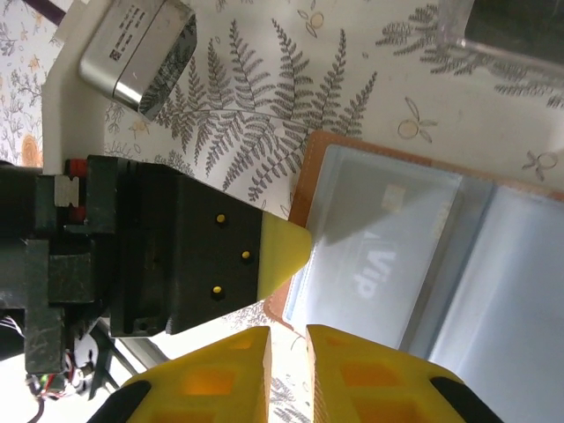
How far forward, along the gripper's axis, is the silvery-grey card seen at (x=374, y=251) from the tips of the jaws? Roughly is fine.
0.06 m
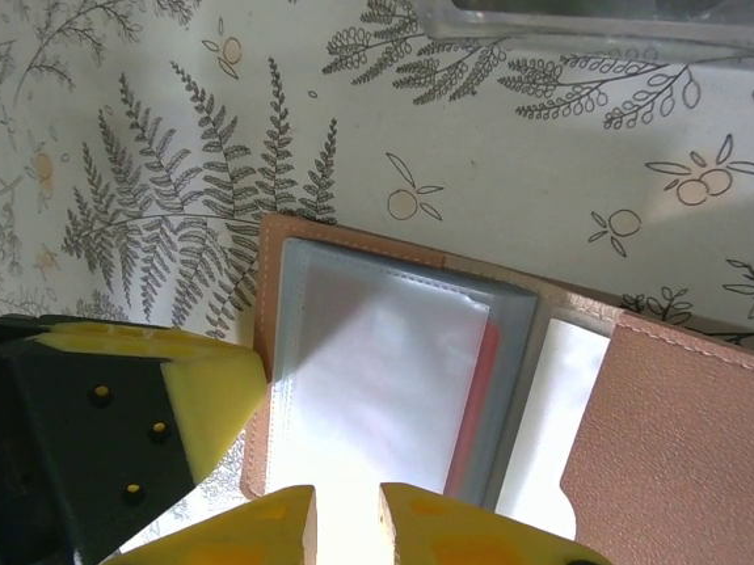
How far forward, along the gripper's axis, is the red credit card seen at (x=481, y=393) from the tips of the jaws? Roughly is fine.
0.03 m
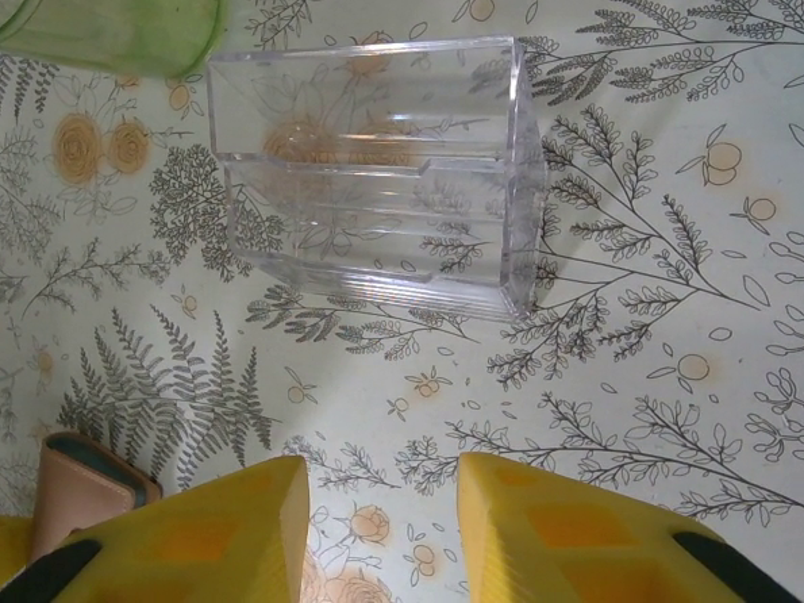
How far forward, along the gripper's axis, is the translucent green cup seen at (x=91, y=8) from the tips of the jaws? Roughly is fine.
0.14 m
